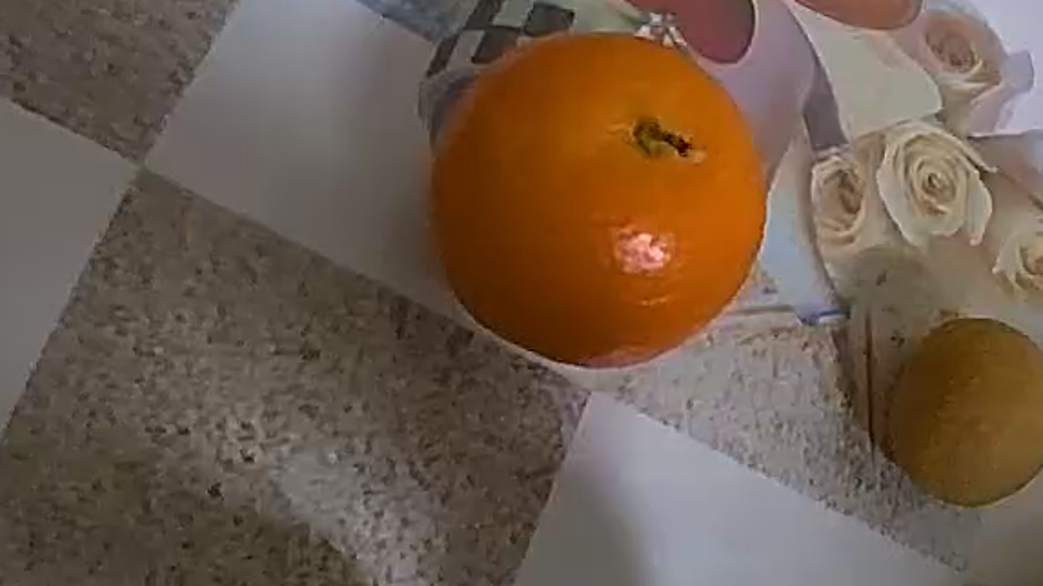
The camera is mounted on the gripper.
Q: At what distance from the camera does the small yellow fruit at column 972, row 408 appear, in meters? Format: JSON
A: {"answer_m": 0.14}
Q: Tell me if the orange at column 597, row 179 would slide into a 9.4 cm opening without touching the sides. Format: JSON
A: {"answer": true}
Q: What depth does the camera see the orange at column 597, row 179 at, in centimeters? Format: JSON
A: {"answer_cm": 12}
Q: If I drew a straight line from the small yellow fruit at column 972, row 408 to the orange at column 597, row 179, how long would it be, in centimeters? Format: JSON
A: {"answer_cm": 6}
